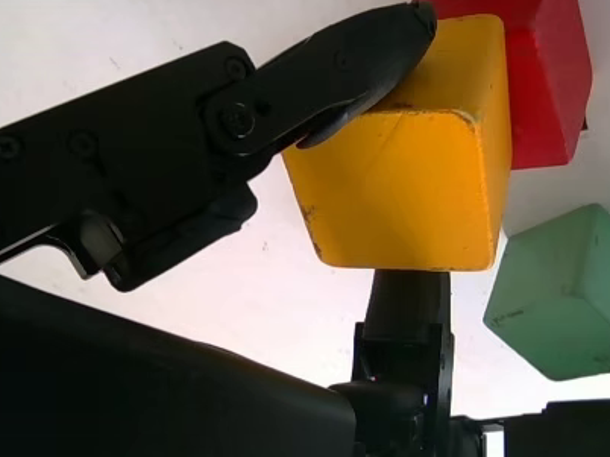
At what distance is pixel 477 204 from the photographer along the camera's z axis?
5.42 inches

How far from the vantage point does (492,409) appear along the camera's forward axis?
1.291 ft

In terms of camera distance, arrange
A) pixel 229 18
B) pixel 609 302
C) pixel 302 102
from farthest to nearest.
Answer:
pixel 229 18 > pixel 609 302 > pixel 302 102

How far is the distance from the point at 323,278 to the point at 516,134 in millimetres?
202

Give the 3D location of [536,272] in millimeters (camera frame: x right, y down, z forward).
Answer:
(94, 18, 242)

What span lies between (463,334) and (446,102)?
24.7 cm

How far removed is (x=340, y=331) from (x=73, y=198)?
33.4cm

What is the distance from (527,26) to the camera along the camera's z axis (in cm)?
15.3

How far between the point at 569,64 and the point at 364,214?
82 millimetres

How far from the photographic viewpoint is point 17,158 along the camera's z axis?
76mm

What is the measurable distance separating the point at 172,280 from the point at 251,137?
0.368 metres

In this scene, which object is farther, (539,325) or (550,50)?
(539,325)

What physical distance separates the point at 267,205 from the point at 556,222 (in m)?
0.151

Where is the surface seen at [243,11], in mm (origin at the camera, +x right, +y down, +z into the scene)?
(-25, -89, 248)

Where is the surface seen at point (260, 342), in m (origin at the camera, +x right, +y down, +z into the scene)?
(-0.035, 0.089, 0.462)

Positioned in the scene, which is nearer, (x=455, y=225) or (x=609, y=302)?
(x=455, y=225)

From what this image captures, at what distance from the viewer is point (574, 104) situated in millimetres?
179

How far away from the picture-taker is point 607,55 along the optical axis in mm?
196

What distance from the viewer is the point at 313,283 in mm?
371

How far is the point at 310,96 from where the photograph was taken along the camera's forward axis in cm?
10.0

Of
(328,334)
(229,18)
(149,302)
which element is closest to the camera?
(229,18)

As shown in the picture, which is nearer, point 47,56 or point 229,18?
point 229,18

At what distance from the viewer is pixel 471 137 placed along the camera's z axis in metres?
0.126
